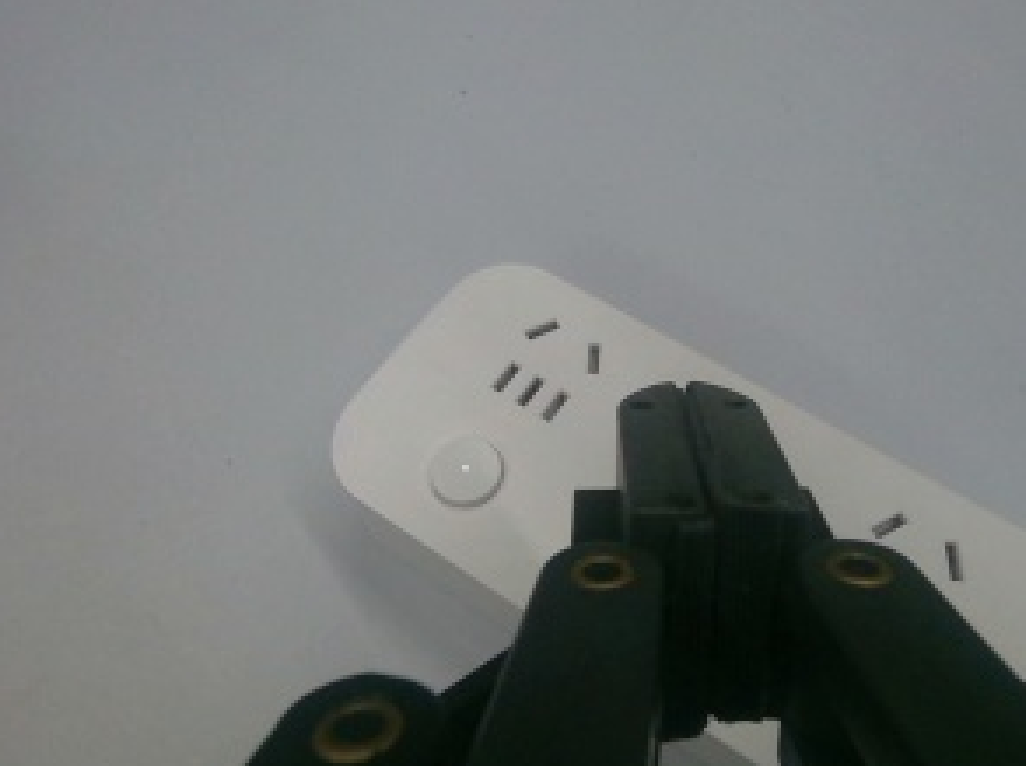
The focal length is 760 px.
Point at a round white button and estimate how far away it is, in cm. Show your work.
Position in the image: (463, 470)
Endpoints: (428, 472), (502, 472)
Apparent span = 502 - 428 = 74 px
True span ≈ 1.5 cm
Depth = focal length * true span / apparent span = 760 * 1.5 / 74 = 15.4 cm
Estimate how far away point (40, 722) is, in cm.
15.8
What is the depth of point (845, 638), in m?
0.063
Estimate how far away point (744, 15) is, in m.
0.270
